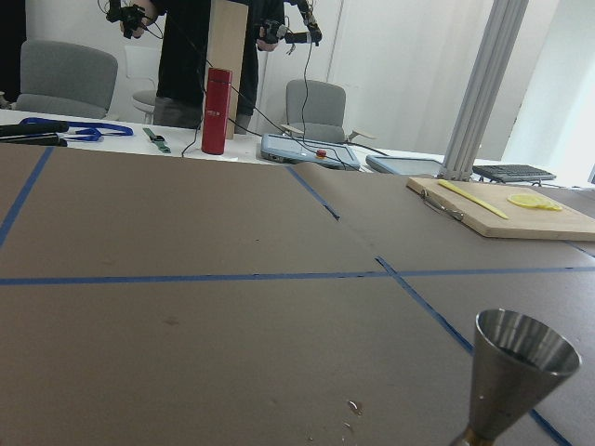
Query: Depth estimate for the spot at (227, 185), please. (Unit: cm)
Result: I'd say 68.1 centimeters.
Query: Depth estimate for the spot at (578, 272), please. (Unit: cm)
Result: I'd say 61.4 centimeters.
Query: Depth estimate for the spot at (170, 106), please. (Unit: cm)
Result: I'd say 159.0 centimeters.
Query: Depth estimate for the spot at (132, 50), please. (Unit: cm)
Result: I'd say 196.7 centimeters.
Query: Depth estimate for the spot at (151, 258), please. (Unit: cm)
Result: I'd say 43.9 centimeters.
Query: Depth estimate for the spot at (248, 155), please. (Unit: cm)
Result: I'd say 125.8 centimeters.
